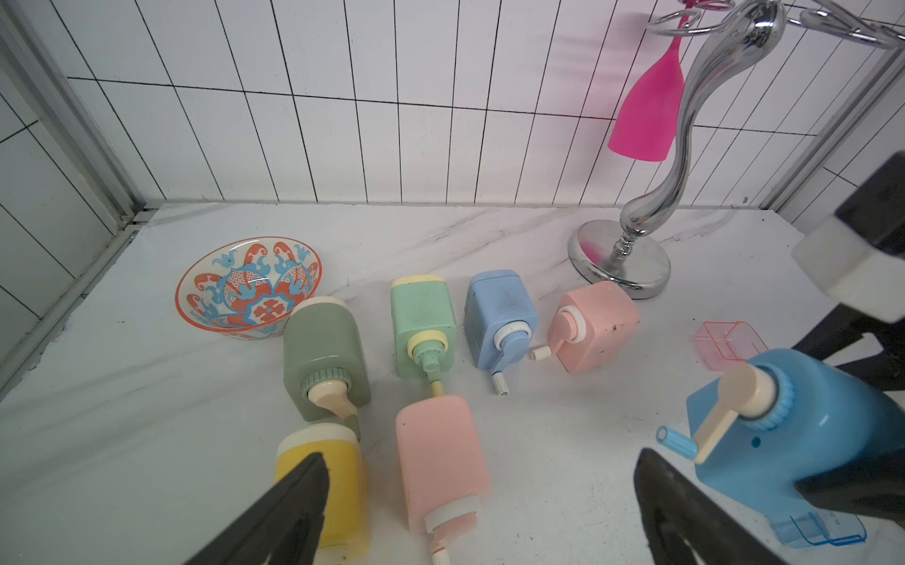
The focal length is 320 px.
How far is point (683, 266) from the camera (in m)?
0.49
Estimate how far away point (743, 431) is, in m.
0.18
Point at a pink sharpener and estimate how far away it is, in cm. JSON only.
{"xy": [441, 456], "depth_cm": 19.8}
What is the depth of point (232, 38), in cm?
36.0
